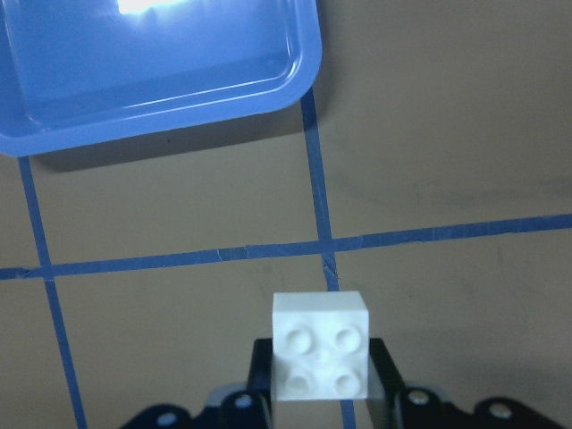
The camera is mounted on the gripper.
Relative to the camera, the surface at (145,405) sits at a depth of 35.8 centimeters.
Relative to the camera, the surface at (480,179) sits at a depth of 28.4 centimeters.
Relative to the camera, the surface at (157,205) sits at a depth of 32.7 centimeters.
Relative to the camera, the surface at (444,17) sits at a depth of 27.2 centimeters.
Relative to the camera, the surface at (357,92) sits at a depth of 28.9 centimeters.
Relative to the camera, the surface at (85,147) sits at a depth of 33.0 centimeters.
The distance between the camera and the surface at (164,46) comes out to 30.6 centimeters.
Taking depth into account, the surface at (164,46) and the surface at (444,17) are 19.7 centimeters apart.
